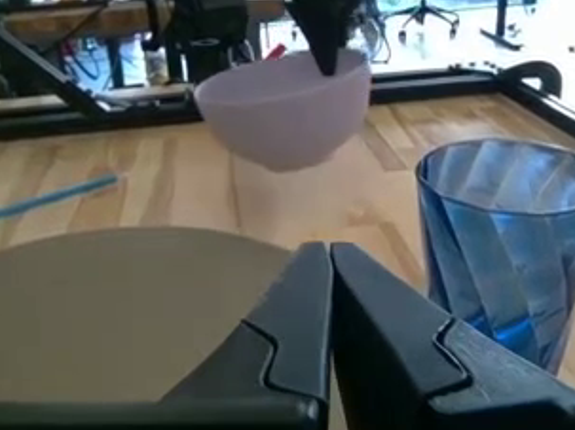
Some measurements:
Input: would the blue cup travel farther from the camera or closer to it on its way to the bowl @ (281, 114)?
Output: farther
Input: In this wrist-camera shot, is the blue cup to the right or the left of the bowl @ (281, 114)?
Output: right
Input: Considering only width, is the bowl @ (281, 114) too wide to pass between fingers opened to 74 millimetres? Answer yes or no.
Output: yes
